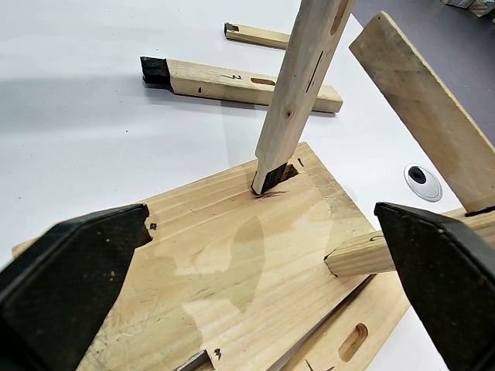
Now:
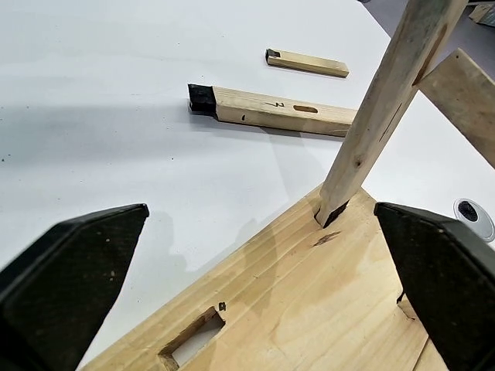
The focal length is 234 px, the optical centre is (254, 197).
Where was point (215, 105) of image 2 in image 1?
[169, 77]
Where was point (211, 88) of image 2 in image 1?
[165, 60]
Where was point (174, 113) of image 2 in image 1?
[127, 86]
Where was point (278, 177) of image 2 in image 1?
[236, 148]
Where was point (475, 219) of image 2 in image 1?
[423, 181]
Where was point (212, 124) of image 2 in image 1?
[167, 97]
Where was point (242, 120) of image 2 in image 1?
[199, 93]
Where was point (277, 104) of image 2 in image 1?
[234, 77]
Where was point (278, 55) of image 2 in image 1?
[237, 29]
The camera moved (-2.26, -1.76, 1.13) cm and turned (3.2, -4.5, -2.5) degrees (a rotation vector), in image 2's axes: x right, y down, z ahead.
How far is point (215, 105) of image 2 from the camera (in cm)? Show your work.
Match in image 1: (169, 77)
Lens distortion: small
Without the rotation = (169, 77) rotated by (-3.2, 4.5, 2.5) degrees = (196, 93)
Disparity in x = 196 − 215 = -19 px
Pixels from centre = 196 − 254 = -58 px
Depth = (focal length × move right − pixels from centre × move ahead) / disparity = (234 × (-2.26) − (-58) × 1.13) / (-19) = (-528.84 − (-65.54)) / (-19) = -463.3 / (-19) = 24.4 cm
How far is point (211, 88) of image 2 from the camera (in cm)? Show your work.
Match in image 1: (165, 60)
Lens distortion: small
Without the rotation = (165, 60) rotated by (-3.2, 4.5, 2.5) degrees = (193, 77)
Disparity in x = 193 − 211 = -18 px
Pixels from centre = 193 − 254 = -61 px
Depth = (focal length × move right − pixels from centre × move ahead) / disparity = (234 × (-2.26) − (-61) × 1.13) / (-18) = (-528.84 − (-68.93)) / (-18) = -459.91 / (-18) = 25.6 cm
